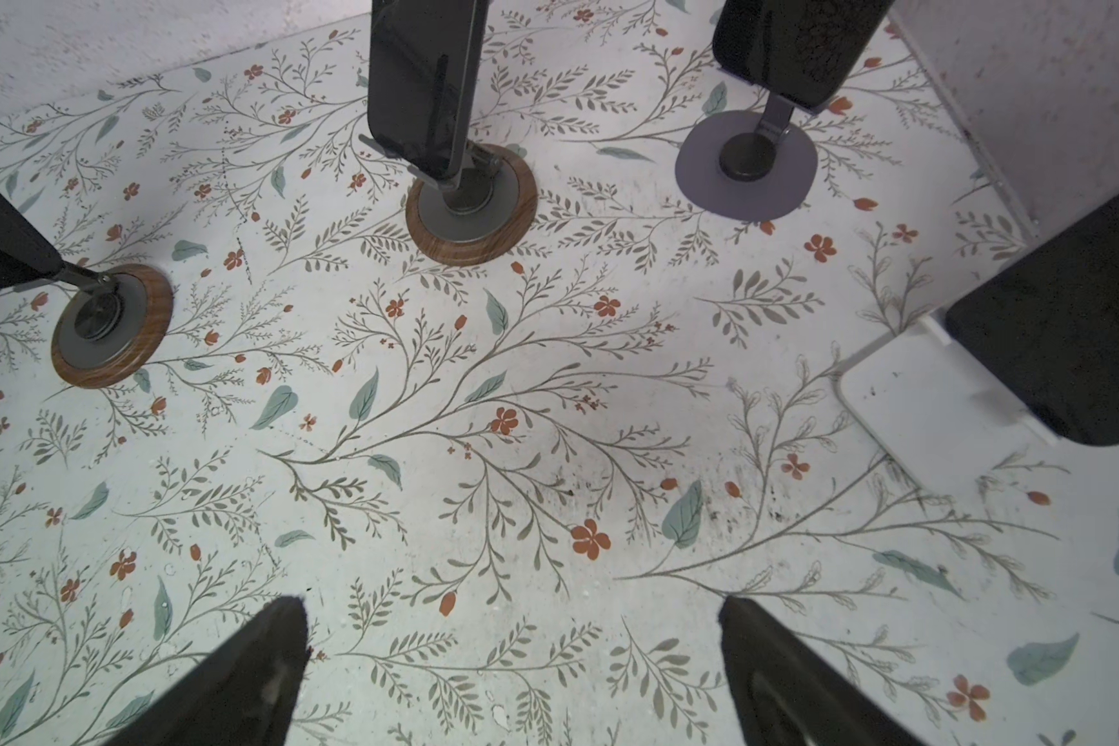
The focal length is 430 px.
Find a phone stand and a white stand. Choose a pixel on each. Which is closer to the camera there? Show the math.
Phone stand: at (745, 165), depth ≈ 27.2 cm
White stand: at (947, 420), depth ≈ 21.0 cm
Compare the depths: 21.0 < 27.2
Closer to the camera: white stand
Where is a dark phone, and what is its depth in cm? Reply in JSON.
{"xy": [792, 46], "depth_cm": 21.0}
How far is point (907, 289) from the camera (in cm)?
23.9
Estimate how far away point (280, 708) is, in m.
0.085
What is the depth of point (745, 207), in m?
0.270
